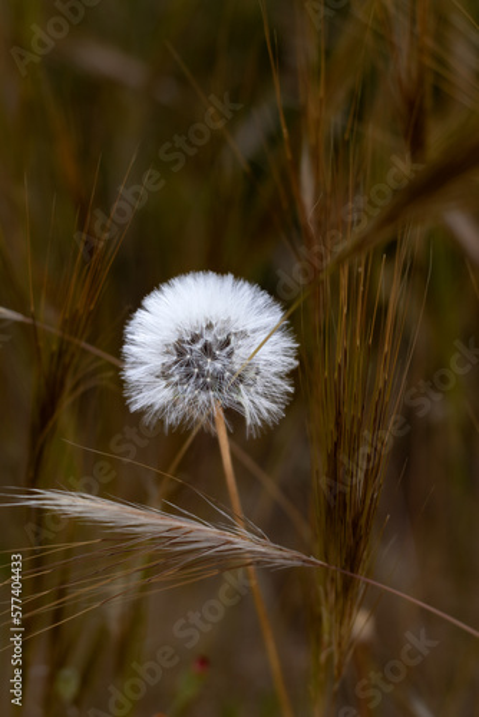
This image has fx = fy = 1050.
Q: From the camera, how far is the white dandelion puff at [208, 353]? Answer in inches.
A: I'd estimate 9.4 in.
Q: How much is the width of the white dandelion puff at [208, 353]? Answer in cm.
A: Probably around 3.9 cm.
